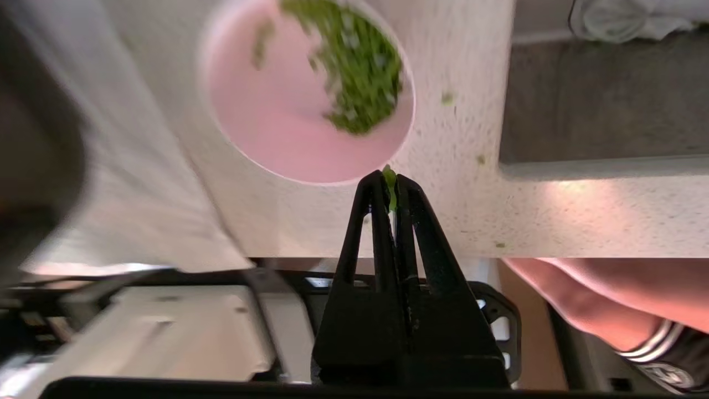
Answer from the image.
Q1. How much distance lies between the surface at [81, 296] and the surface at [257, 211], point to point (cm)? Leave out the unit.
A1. 32.3

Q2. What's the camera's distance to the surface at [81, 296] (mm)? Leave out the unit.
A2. 458

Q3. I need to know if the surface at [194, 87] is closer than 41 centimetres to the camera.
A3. yes

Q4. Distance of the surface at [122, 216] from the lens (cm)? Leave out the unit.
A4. 33.9

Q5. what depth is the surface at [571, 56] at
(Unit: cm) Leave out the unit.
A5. 36.0

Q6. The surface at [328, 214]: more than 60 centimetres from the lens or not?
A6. no

